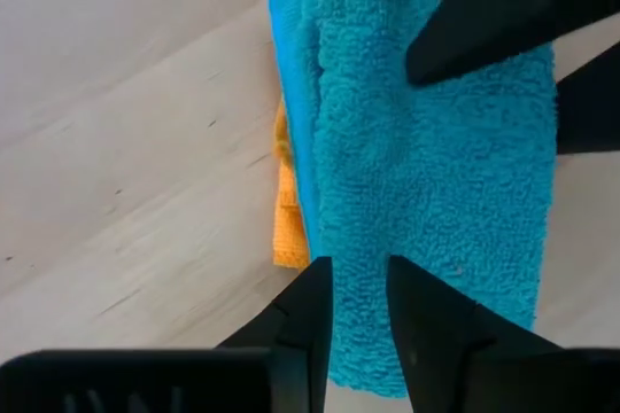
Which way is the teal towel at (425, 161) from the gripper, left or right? Right, that's it.
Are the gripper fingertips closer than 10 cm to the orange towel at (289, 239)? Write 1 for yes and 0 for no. 1
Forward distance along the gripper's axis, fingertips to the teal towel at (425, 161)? Estimated 2.4 cm.
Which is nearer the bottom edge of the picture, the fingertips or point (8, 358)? Point (8, 358) is nearer the bottom of the picture than the fingertips.
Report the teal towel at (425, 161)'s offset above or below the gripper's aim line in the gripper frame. Move 2.9 cm up.
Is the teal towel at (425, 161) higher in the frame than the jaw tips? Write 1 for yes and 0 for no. 1.
